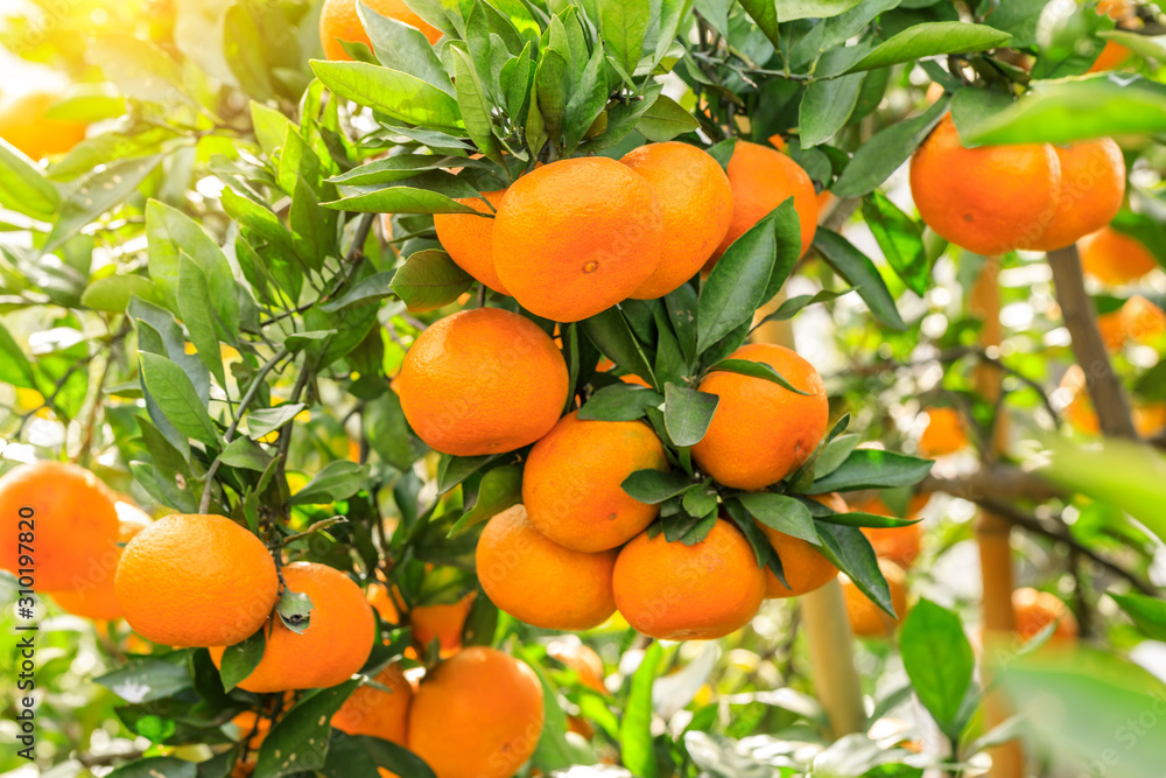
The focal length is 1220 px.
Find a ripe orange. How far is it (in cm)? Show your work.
Location: (577, 237)
Edge pixels: (501, 280), (654, 193)
Span in pixels = sqrt((654 - 501)^2 + (280 - 193)^2) = 176 px
Real span: about 6.6 cm
Distance = focal length * real span / span in pixels = 1220 * 6.6 / 176 = 45.8 cm
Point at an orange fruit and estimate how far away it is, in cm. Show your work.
Location: (483, 383)
Edge pixels: (399, 393), (566, 371)
Span in pixels = sqrt((566 - 399)^2 + (393 - 371)^2) = 168 px
Real span: about 7.0 cm
Distance = focal length * real span / span in pixels = 1220 * 7.0 / 168 = 50.8 cm
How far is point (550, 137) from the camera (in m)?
0.491
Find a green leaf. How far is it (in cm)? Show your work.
Location: (932, 43)
Edge pixels: (848, 69), (1010, 35)
Span in pixels = sqrt((1010 - 848)^2 + (69 - 35)^2) = 166 px
Real span: about 7.0 cm
Distance = focal length * real span / span in pixels = 1220 * 7.0 / 166 = 51.4 cm
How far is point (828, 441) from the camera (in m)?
0.542
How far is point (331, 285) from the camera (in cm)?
59.3
